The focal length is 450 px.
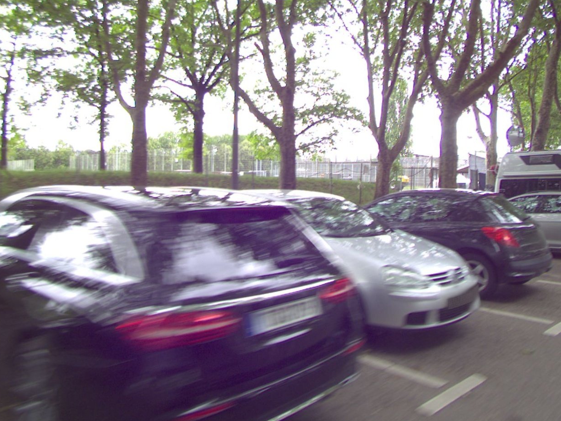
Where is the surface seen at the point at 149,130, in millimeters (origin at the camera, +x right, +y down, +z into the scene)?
(-4244, -2488, 14283)

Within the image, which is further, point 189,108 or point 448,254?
point 189,108

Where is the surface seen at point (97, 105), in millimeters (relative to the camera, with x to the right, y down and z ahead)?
(-9354, -5156, 22376)

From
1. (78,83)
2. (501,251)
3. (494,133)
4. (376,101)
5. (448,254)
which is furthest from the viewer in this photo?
(494,133)

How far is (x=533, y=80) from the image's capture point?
115ft

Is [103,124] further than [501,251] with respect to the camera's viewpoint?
Yes

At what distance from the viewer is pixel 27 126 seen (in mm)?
26707

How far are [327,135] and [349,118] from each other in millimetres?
4005

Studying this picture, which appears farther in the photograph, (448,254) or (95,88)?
(95,88)

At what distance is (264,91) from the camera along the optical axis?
3650cm

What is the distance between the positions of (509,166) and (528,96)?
106 feet

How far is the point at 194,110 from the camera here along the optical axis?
1183 inches

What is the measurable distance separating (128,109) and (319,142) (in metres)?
21.9

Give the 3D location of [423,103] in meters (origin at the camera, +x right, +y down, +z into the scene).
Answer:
(11.24, -8.14, 35.89)

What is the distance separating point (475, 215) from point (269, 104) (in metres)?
31.4

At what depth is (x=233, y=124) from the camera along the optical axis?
17.0 meters

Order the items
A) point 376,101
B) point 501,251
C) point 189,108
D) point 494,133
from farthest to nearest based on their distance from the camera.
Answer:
point 494,133 → point 189,108 → point 376,101 → point 501,251

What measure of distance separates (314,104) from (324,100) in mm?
2678

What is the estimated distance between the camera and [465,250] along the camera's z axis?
22.2ft

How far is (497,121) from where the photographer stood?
32709 mm

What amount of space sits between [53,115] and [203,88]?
9810 millimetres

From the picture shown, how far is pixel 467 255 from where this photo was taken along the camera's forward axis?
21.3 ft

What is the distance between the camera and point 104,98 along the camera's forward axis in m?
21.6
